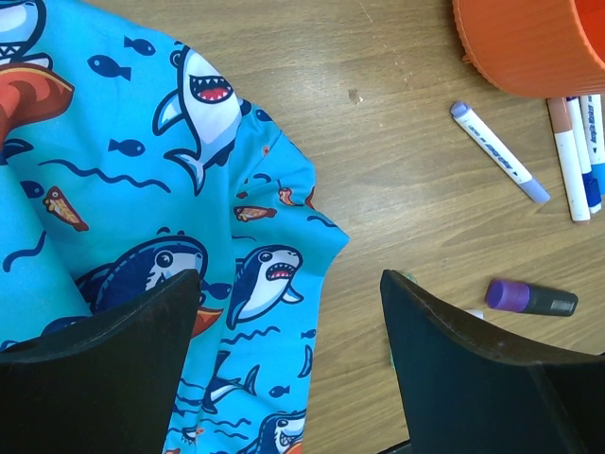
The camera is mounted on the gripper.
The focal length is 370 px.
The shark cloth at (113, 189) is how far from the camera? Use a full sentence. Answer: The z-distance from the camera to the shark cloth at (113, 189) is 18.3 cm.
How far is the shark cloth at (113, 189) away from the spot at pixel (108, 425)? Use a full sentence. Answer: distance from the shark cloth at (113, 189) to the spot at pixel (108, 425) is roughly 13.0 cm
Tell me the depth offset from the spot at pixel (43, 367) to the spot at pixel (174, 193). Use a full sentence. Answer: Along the optical axis, the spot at pixel (174, 193) is offset behind the spot at pixel (43, 367) by 13.0 cm.
